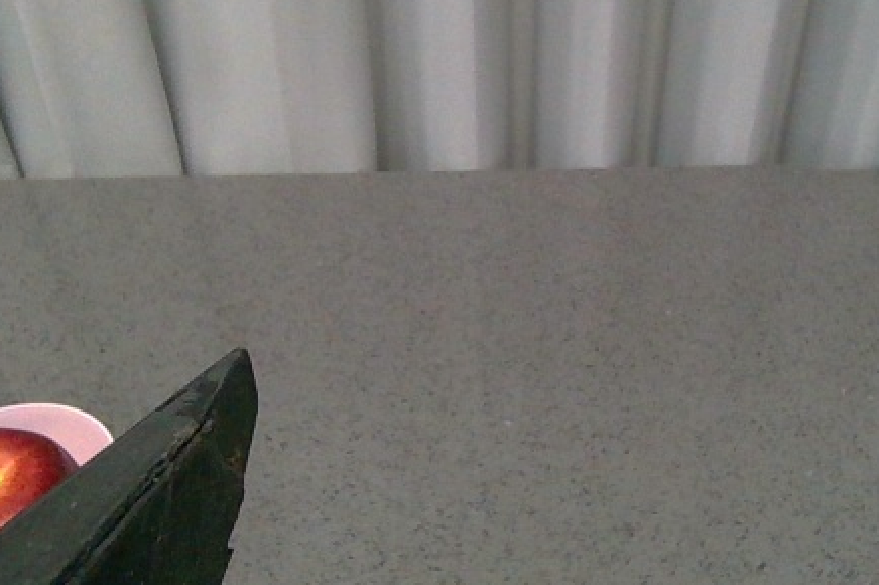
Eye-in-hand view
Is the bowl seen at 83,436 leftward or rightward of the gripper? left
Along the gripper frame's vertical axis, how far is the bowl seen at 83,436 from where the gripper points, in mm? down: 246
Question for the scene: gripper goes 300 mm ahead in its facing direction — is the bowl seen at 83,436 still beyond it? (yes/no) No.
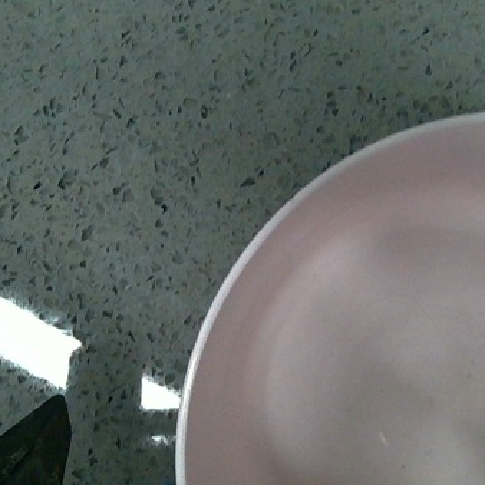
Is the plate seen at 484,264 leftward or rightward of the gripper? right
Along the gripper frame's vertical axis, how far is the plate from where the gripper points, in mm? up: 4
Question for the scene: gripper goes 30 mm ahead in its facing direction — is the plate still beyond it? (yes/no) Yes.
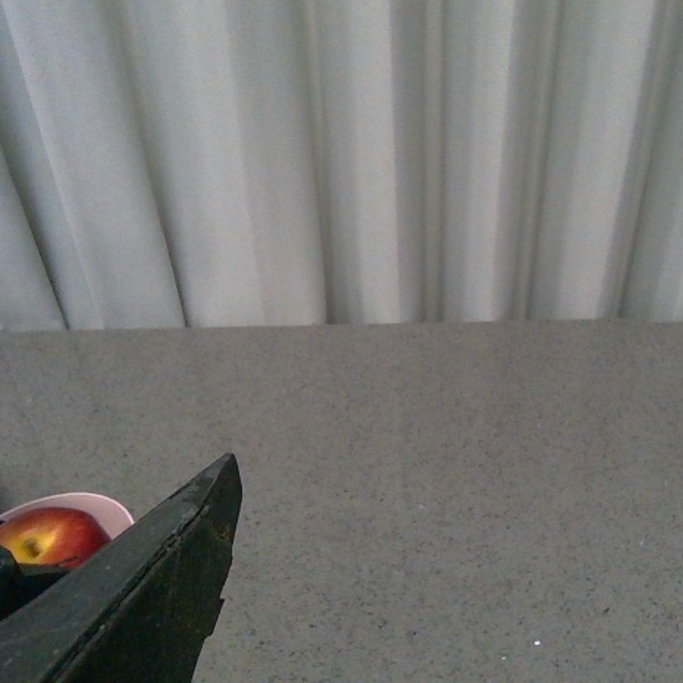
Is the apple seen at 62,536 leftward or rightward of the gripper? left
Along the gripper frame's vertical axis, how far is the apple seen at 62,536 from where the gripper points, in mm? down: 203
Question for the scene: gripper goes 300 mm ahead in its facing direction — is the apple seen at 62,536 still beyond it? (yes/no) No.
